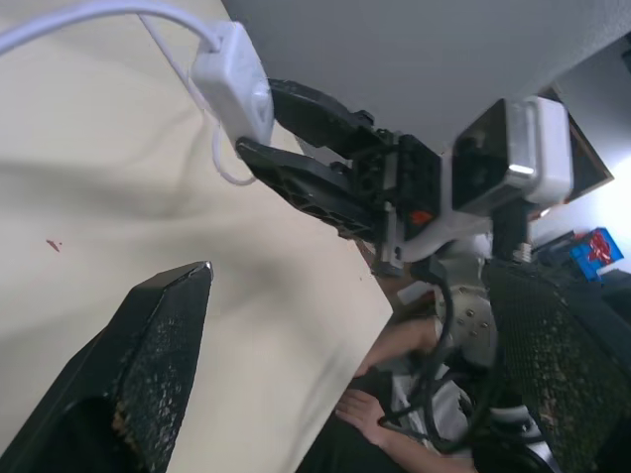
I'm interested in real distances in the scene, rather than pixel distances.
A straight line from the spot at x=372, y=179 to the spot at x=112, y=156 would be 15.6cm long.
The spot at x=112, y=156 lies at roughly 23.4cm from the camera.
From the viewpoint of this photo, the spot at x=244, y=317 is 27.1cm away.
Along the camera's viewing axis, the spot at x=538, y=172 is 14.8cm out.
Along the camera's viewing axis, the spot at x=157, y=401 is 6.7cm out.
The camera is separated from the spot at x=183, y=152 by 30.8cm.
